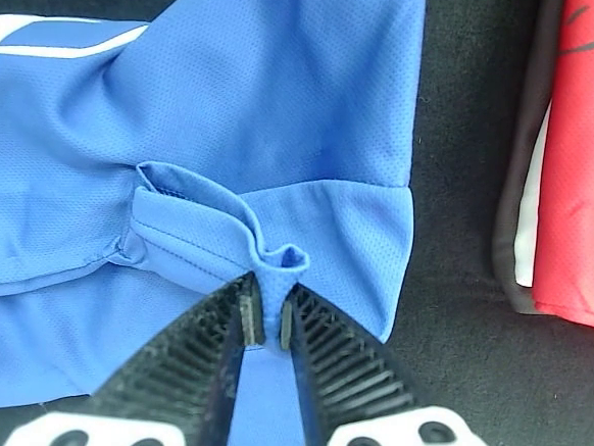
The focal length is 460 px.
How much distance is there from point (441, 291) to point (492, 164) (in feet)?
0.208

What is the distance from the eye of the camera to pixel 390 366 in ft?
0.314

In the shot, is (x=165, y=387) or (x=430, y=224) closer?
(x=165, y=387)

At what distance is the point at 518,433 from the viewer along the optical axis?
242 millimetres

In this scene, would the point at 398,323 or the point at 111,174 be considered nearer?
the point at 111,174

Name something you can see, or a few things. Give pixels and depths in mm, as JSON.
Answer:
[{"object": "hem", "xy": [276, 257], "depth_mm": 137}, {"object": "red shirt", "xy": [592, 150], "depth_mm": 159}]

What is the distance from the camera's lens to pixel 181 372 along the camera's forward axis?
0.094 metres

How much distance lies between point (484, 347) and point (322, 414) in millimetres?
172

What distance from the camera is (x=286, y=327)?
0.408ft

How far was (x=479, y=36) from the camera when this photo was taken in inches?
7.84

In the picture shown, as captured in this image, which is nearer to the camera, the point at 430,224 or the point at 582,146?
the point at 582,146

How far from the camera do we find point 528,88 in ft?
0.657

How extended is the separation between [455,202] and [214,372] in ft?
0.508

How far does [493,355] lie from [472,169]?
0.093m

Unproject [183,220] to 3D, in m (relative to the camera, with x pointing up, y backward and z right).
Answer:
(0.001, -0.151, -0.037)

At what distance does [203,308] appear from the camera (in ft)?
0.377

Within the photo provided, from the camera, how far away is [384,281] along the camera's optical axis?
0.493ft

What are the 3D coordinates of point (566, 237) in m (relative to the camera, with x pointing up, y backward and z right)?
(-0.005, -0.159, 0.091)
